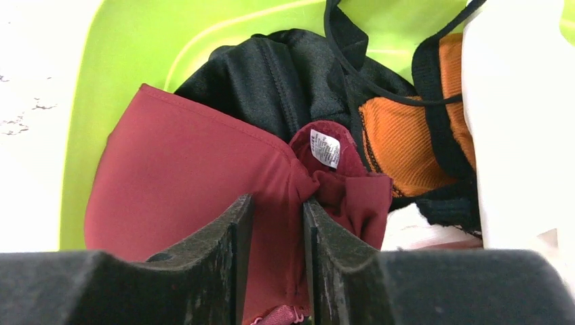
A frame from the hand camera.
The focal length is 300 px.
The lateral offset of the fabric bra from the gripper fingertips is 53 millimetres left.
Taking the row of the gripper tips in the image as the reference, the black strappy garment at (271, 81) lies above it.
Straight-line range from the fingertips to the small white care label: 36 millimetres.
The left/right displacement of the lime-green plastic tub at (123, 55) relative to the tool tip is 93 millimetres left.
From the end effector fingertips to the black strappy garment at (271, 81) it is 66 millimetres.
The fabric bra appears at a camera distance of 155 millimetres.
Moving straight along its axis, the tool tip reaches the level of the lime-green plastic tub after 83 millimetres.
